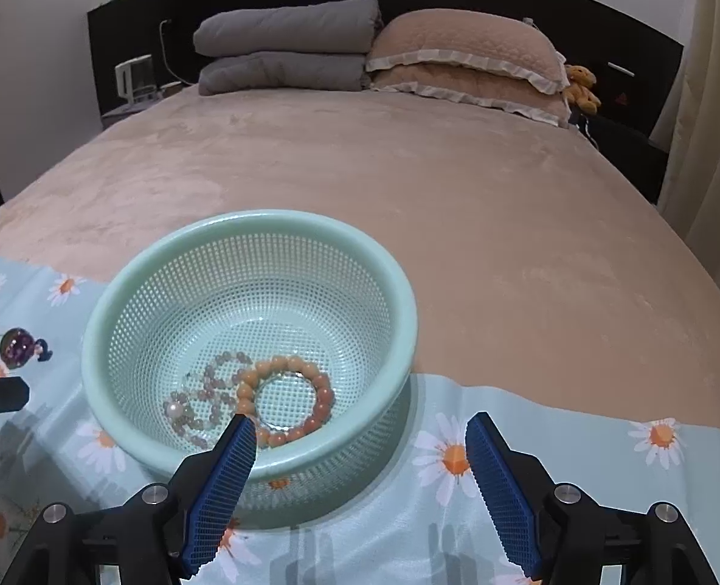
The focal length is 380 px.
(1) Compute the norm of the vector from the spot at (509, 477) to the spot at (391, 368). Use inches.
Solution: 4.3 in
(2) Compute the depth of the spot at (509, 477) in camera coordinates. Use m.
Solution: 0.076 m
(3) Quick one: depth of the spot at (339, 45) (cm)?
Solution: 103.1 cm
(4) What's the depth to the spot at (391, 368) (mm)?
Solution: 184 mm
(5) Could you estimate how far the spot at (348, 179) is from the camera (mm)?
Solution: 517 mm
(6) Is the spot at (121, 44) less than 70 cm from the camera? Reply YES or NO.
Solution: NO
